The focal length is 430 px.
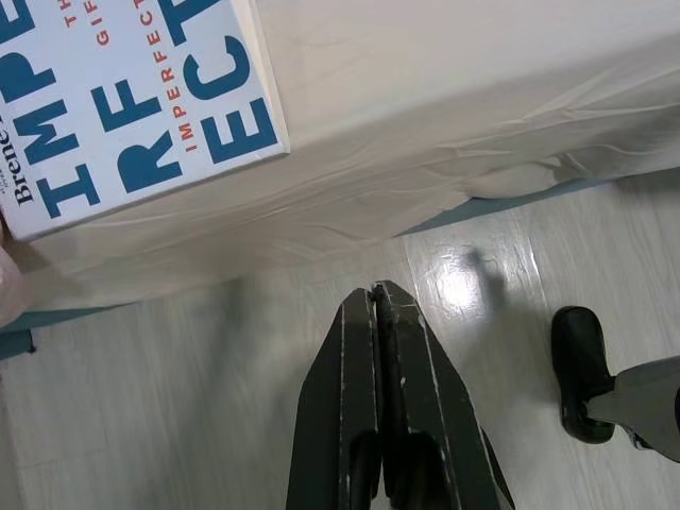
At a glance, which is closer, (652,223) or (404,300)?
(404,300)

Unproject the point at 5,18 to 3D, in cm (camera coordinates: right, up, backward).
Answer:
(-19.2, 13.3, -24.4)

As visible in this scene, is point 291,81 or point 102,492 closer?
point 291,81

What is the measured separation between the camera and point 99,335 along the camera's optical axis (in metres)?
0.708

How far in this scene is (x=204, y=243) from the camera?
0.336 meters

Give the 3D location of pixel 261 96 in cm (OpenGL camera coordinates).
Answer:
(-4.3, 8.2, -22.6)

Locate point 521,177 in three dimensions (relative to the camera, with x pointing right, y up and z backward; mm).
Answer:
(166, 67, -392)

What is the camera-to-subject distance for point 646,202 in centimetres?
63.7

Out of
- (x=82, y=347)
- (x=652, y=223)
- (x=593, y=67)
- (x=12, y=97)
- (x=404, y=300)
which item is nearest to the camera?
(x=404, y=300)

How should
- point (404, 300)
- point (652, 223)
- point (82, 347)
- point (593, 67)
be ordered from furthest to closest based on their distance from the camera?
point (82, 347) > point (652, 223) > point (593, 67) > point (404, 300)

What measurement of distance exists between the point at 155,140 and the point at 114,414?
619mm

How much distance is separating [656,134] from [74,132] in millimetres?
376

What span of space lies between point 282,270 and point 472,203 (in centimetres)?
34.1

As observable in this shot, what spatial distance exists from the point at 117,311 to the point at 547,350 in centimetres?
69.5

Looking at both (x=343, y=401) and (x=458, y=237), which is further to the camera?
(x=458, y=237)

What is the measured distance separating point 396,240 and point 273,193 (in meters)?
0.419

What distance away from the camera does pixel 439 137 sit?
0.247 metres

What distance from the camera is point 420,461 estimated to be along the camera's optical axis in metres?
0.064

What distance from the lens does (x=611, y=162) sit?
341mm

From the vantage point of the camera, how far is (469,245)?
0.659 m

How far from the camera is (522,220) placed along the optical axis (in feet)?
2.143

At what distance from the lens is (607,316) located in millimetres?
634

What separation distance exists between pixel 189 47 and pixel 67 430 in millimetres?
724
